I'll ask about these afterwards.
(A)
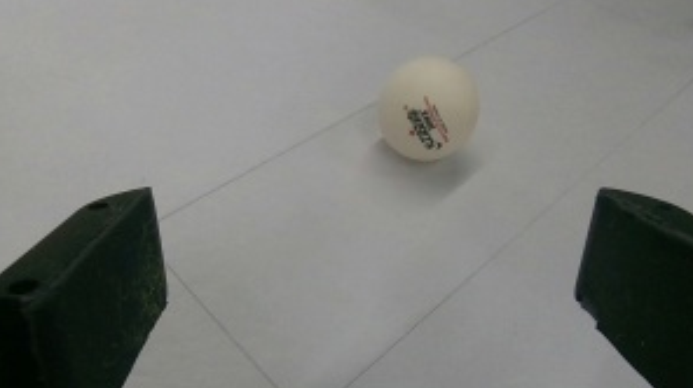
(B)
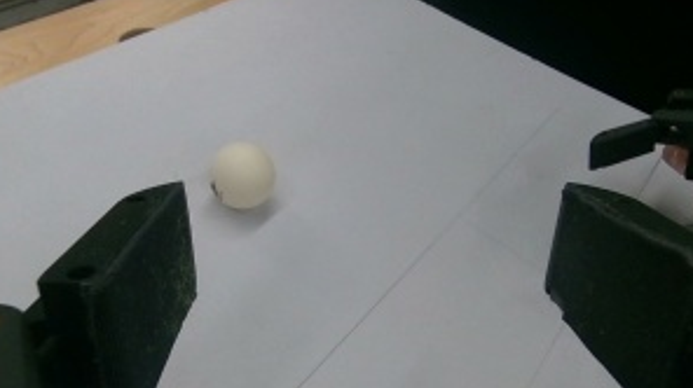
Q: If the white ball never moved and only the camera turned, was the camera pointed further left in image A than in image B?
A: yes
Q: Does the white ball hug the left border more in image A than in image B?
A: no
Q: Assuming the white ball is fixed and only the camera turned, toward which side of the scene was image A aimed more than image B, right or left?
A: left
